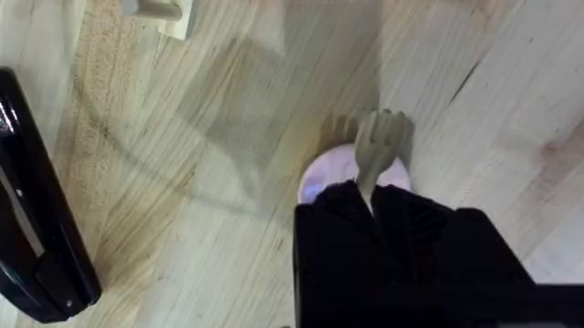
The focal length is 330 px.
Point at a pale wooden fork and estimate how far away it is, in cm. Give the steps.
Position in the image: (381, 127)
Endpoints: (355, 149), (392, 162)
Apparent size = √((392 − 355)² + (162 − 149)²) = 39 px
True size ≈ 2.3 cm
Depth = focal length × true size / apparent size = 330 × 2.3 / 39 = 19.5 cm
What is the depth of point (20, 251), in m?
0.210
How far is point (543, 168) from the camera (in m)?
0.242
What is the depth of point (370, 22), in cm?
20.0
